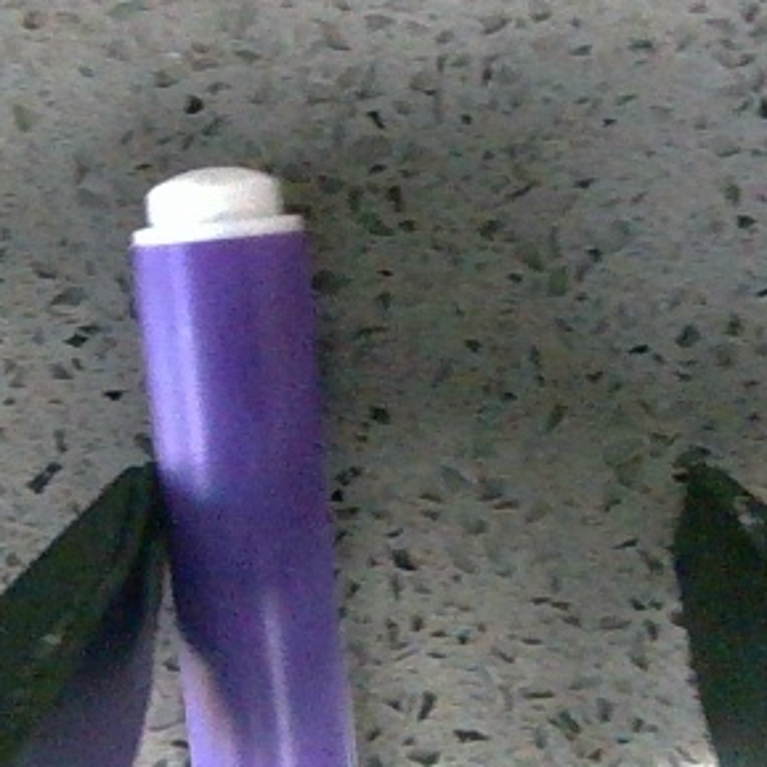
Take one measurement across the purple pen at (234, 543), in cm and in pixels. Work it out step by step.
True size: about 1.5 cm
Edge pixels: (170, 550), (333, 534)
Size in the image = sqrt((333 - 170)^2 + (550 - 534)^2) = 164 px
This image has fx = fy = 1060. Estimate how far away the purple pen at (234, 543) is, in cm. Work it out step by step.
Depth = focal length * true size / size in the image = 1060 * 1.5 / 164 = 9.7 cm
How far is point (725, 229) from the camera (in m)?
0.103
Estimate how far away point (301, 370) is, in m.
0.096
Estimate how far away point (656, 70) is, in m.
0.103
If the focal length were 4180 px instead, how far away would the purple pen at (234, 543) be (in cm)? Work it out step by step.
Depth = focal length * true size / size in the image = 4180 * 1.5 / 164 = 38.2 cm
